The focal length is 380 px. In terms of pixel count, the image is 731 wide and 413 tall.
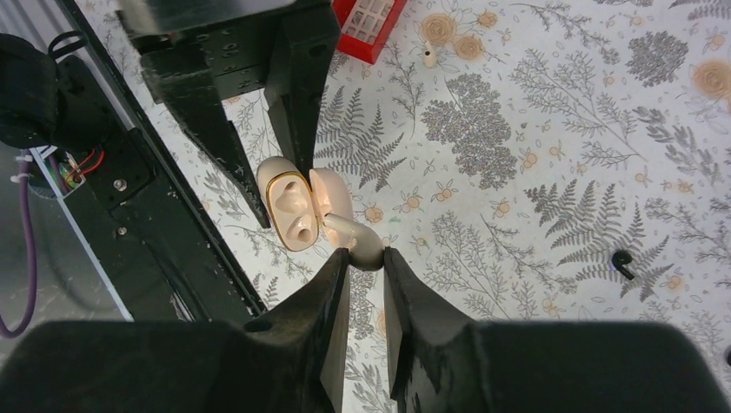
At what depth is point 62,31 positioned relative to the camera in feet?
1.589

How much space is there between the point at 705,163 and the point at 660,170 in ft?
0.141

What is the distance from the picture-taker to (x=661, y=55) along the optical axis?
390mm

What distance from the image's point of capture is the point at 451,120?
0.409m

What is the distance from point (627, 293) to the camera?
0.367 metres

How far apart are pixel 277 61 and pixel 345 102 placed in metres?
0.260

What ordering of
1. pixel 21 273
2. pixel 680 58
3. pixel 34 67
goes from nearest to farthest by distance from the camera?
pixel 34 67
pixel 680 58
pixel 21 273

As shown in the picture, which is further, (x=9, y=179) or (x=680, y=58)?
(x=9, y=179)

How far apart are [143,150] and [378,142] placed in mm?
280

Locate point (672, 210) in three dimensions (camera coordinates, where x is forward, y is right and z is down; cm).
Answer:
(37.1, 30.8, 0.4)

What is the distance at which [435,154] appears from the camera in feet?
1.334

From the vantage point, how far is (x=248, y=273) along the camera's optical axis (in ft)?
1.365

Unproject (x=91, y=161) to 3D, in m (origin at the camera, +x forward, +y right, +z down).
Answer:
(0.445, -0.325, -0.053)

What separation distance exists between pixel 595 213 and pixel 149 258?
488 mm

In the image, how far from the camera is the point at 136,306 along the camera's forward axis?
0.424 m

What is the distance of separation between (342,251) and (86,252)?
0.445 metres

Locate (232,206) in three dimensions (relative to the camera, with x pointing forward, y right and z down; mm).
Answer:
(428, -151, 1)

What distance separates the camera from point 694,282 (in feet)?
1.183

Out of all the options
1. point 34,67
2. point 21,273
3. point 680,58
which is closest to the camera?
point 34,67

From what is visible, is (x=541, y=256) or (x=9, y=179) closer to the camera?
(x=541, y=256)

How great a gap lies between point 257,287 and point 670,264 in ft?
1.394

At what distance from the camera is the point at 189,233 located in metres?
0.429
